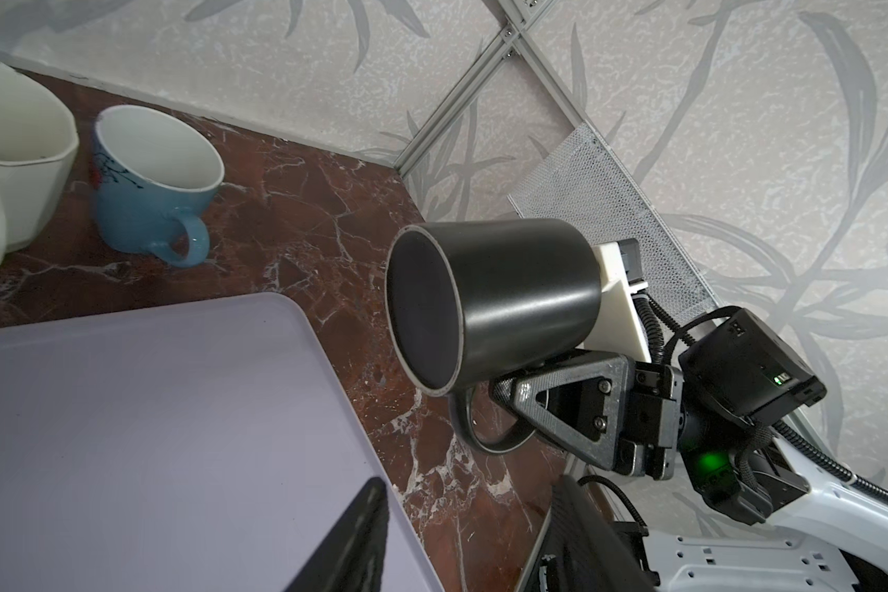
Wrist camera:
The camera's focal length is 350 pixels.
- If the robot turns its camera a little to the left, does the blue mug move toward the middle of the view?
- Yes.
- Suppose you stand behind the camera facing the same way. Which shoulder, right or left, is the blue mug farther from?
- Right.
